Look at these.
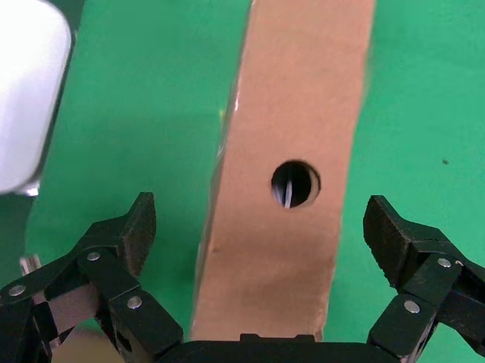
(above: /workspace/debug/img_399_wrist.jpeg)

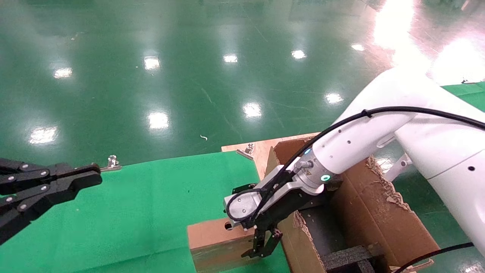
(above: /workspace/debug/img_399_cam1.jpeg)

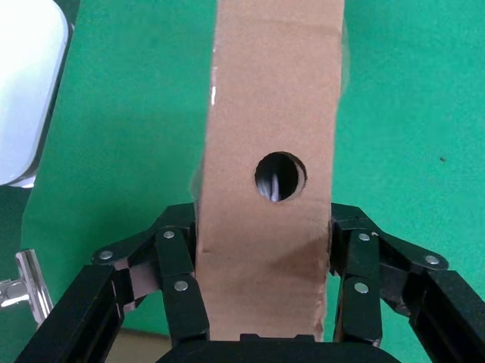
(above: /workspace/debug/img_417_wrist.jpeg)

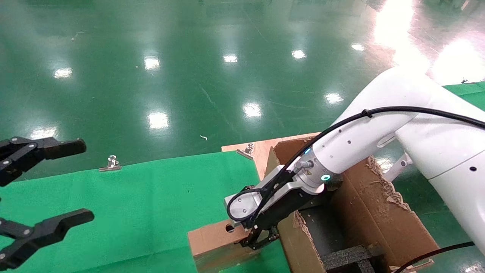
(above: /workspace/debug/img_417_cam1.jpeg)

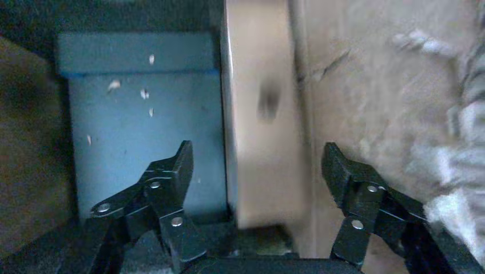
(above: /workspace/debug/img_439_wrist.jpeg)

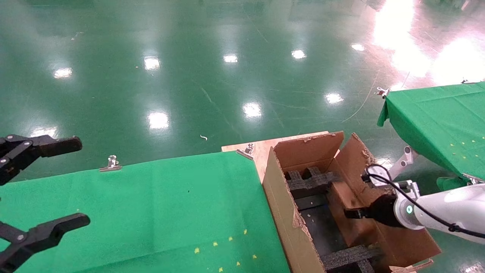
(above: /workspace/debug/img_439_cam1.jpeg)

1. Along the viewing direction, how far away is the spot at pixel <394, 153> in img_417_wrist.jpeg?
It's 40.3 cm away.
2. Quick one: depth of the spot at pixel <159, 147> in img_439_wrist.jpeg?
30.3 cm or so.
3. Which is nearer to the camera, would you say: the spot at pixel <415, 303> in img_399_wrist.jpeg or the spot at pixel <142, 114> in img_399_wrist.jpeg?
Should be the spot at pixel <415, 303> in img_399_wrist.jpeg.
